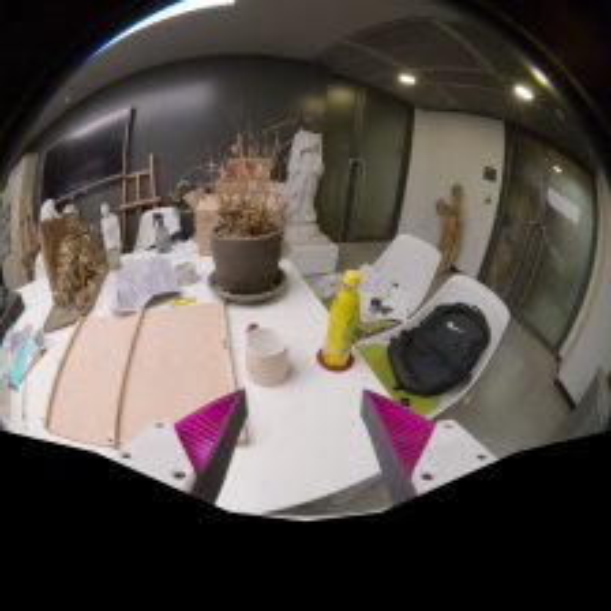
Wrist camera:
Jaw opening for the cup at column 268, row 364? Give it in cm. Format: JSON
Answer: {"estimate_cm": 7.9}
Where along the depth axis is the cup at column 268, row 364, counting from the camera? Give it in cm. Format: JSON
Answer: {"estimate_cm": 44.5}
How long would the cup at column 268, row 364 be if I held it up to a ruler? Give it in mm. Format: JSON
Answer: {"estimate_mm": 121}
